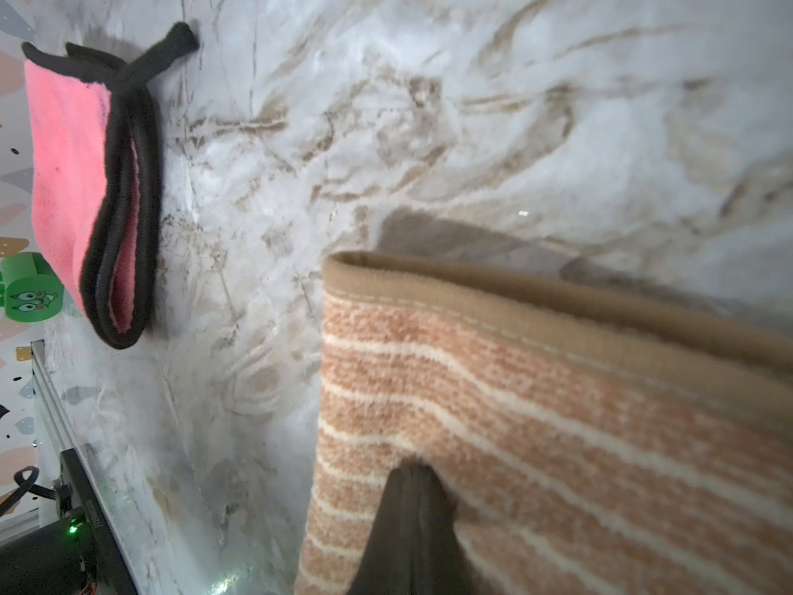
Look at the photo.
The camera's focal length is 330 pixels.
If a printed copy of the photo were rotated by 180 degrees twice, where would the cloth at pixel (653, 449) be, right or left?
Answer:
Right.
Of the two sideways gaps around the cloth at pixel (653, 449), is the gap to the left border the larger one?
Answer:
Yes.
